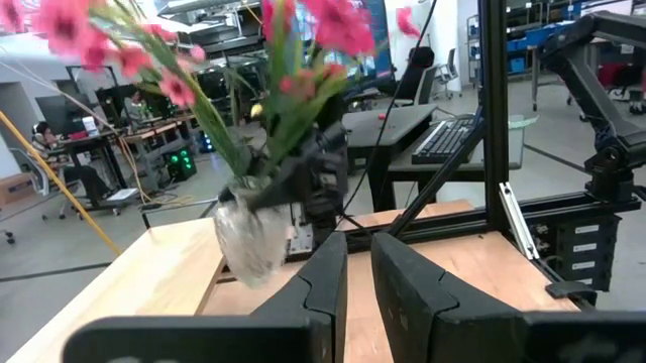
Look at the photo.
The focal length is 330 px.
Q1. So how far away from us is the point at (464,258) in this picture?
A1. 60.1 cm

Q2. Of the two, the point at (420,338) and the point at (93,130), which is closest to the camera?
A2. the point at (420,338)

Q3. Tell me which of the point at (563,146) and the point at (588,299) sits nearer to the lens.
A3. the point at (588,299)

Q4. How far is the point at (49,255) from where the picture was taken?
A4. 304.1 cm

